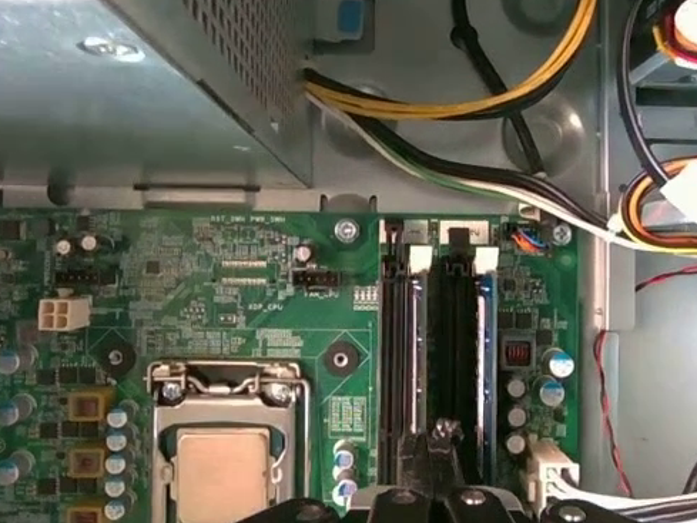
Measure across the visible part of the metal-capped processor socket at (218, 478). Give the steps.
True size: about 3.1 cm
Edges: (173, 478), (270, 478)
Size in the image = 270 - 173 = 97 px
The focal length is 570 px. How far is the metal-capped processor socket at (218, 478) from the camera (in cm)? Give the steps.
Distance = focal length * true size / size in the image = 570 * 3.1 / 97 = 18.2 cm
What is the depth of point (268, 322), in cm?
18.9
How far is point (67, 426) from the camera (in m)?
0.18
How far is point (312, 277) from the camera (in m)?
0.19
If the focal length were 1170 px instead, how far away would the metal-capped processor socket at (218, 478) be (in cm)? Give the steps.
Distance = focal length * true size / size in the image = 1170 * 3.1 / 97 = 37.4 cm
